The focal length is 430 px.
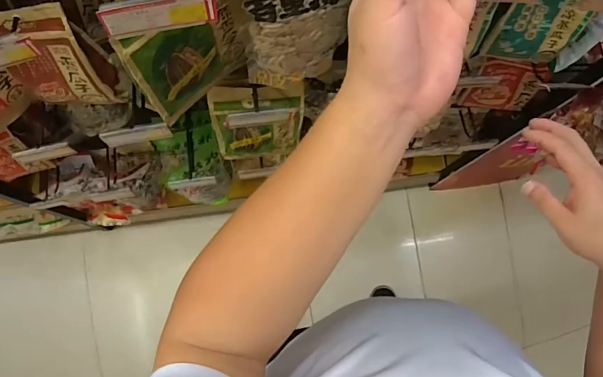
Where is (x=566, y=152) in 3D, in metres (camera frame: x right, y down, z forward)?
(0.259, -0.037, 0.363)

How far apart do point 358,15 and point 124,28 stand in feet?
0.629

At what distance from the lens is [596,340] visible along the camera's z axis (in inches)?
13.84

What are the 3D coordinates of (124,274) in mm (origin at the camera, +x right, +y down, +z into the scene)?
(-606, 286, 1350)

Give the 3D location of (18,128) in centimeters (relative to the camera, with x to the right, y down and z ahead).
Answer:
(-51.3, -10.5, 64.6)

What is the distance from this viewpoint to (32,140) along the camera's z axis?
713mm

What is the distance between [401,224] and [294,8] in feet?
4.057

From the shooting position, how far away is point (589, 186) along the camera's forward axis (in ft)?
1.121

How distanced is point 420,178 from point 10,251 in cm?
196.6

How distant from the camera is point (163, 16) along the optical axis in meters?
0.307

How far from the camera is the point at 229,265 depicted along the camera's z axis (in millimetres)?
290

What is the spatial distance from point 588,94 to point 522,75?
0.141 m

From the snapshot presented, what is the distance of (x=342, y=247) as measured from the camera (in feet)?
1.007

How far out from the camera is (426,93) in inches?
10.39

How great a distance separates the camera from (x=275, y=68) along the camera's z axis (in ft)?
1.738

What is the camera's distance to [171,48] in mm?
413

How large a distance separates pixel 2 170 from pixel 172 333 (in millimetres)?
685
